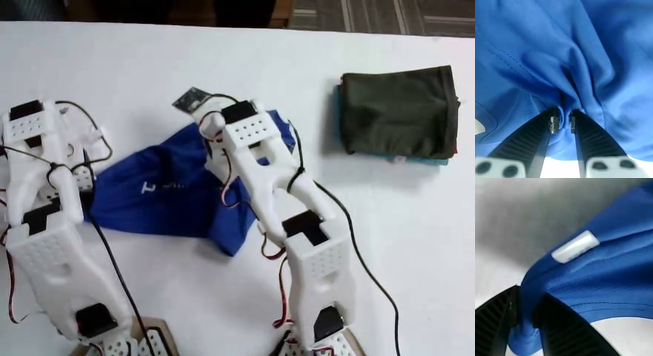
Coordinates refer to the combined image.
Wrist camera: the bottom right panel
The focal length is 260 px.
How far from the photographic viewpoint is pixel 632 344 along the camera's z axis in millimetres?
235

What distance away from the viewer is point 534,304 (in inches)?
5.07

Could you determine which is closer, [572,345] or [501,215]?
[572,345]

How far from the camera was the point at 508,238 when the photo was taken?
0.141m

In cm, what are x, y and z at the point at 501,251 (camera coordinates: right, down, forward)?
(-3.6, -0.9, 14.7)

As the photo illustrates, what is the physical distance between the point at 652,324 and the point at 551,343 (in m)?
0.140

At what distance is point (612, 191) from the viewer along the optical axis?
12.7cm

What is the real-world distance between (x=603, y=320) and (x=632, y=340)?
0.044 m

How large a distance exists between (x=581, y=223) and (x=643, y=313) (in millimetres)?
87

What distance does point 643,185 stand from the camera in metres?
0.120

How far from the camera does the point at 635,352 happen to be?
0.247 meters

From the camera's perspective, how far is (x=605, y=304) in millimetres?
172

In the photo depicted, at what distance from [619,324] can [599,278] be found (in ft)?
0.247

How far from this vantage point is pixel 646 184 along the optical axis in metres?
0.118

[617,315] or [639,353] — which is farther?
[639,353]

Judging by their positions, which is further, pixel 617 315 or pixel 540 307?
pixel 617 315

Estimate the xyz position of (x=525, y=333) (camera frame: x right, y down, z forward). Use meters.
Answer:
(-0.020, 0.035, 0.137)

